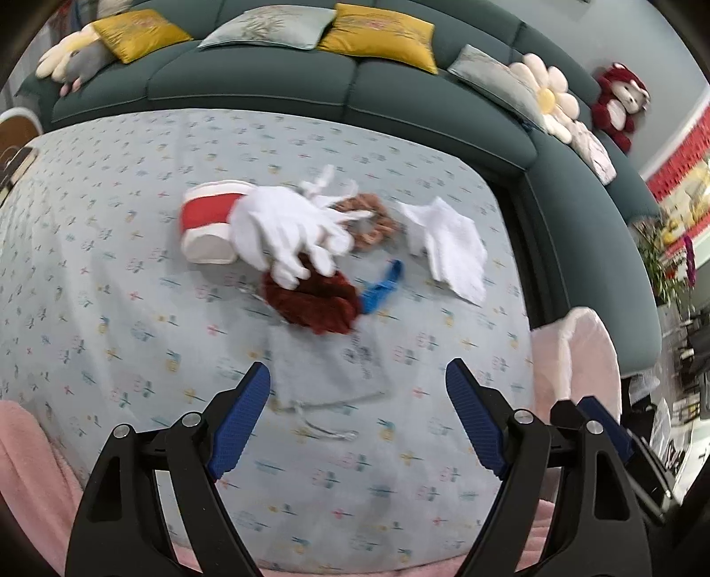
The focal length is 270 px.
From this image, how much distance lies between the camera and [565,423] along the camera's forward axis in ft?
0.343

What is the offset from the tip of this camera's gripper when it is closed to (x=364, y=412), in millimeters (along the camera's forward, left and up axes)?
(90, -7, -72)

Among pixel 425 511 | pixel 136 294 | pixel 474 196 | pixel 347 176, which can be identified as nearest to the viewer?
pixel 425 511

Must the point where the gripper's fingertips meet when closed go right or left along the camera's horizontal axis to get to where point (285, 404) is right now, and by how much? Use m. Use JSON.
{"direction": "left", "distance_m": 0.056}

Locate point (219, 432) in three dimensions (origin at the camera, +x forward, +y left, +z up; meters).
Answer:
(0.068, 0.042, -0.044)

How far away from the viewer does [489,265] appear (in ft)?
1.097

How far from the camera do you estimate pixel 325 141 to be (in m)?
0.367

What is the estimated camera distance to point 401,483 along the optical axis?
0.197 meters

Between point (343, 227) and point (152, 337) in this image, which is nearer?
point (152, 337)

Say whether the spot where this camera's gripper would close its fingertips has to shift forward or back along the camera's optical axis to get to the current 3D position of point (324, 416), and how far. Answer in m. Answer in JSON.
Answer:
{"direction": "forward", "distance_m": 0.081}

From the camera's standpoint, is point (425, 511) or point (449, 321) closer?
point (425, 511)

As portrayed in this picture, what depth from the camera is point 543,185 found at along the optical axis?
72.1 centimetres

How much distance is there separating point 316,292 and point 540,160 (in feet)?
3.311

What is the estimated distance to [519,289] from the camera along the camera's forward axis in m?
0.331

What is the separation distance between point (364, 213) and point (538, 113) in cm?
101.4

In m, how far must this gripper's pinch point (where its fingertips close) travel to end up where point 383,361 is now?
0.123

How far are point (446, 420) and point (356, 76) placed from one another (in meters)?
0.904

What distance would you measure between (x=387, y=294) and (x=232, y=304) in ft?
0.499

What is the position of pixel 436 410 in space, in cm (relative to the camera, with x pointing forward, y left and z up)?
(23.5, -7.7, -11.6)

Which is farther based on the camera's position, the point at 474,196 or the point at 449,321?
the point at 474,196

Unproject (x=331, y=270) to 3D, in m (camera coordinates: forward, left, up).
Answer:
(0.233, 0.021, 0.015)

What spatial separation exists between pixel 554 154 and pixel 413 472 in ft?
3.789

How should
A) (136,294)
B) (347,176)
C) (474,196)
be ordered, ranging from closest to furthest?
(136,294)
(347,176)
(474,196)

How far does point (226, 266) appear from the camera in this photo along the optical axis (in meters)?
0.248

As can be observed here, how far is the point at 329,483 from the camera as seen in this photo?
0.185 meters

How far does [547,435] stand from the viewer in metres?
0.060

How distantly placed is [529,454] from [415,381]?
193 mm
